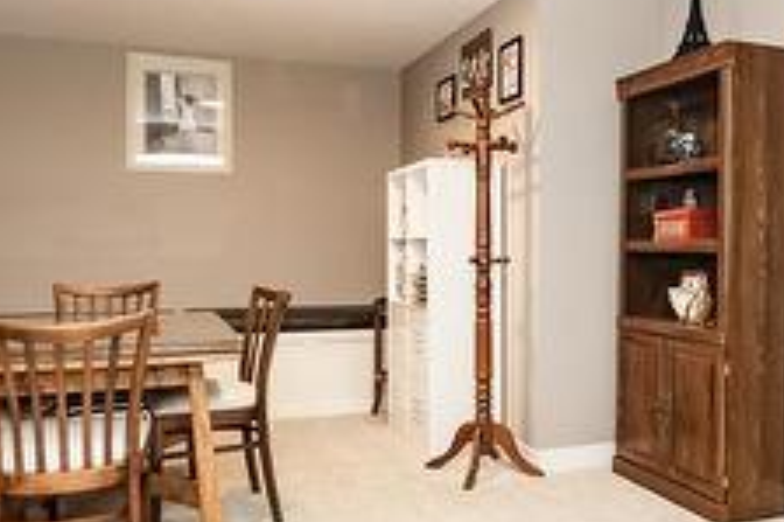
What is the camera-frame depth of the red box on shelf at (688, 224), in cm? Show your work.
Edges: (652, 224), (716, 224)
Real size across the view ≈ 26.9 cm
Apparent size = 716 - 652 = 64 px
Focal length ≈ 800 px
Distance = focal length * real size / apparent size = 800 * 26.9 / 64 = 336.2 cm
